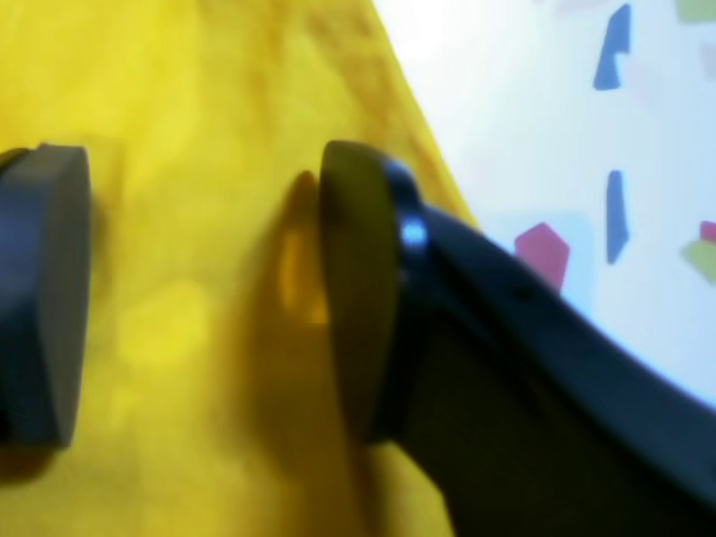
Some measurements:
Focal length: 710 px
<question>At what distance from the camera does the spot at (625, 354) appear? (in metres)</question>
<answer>0.075 m</answer>
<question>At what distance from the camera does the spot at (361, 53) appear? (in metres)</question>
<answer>0.122 m</answer>
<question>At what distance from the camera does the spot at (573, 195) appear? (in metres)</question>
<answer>0.133 m</answer>
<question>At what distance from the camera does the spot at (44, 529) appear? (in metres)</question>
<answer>0.106 m</answer>
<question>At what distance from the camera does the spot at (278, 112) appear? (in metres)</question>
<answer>0.118 m</answer>
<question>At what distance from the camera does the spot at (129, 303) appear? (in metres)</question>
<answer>0.111 m</answer>
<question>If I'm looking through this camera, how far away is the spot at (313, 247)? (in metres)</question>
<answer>0.119 m</answer>
